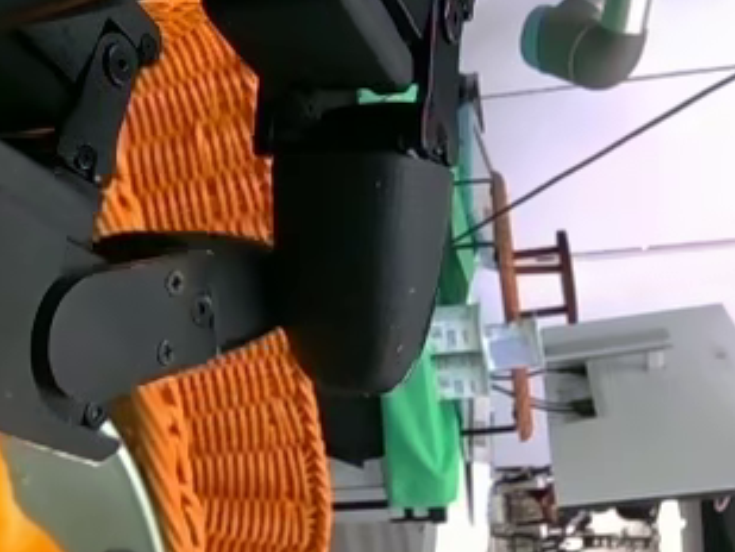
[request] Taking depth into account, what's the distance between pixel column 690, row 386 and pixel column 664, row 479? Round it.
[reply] It's about 0.2 m.
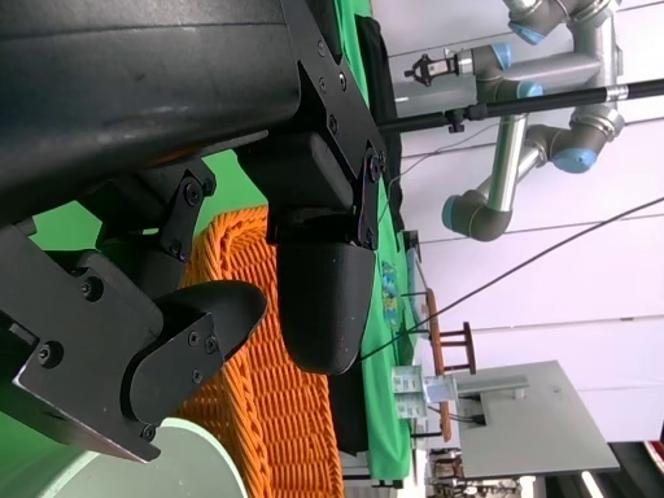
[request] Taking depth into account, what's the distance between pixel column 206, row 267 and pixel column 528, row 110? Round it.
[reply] It's about 0.7 m.
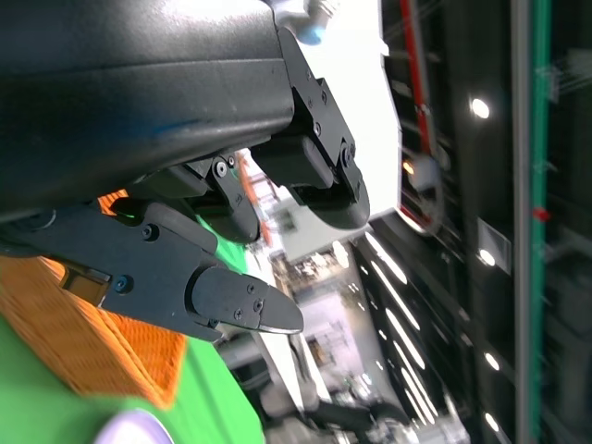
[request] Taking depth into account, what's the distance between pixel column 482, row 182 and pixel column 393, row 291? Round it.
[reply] It's about 2.5 m.
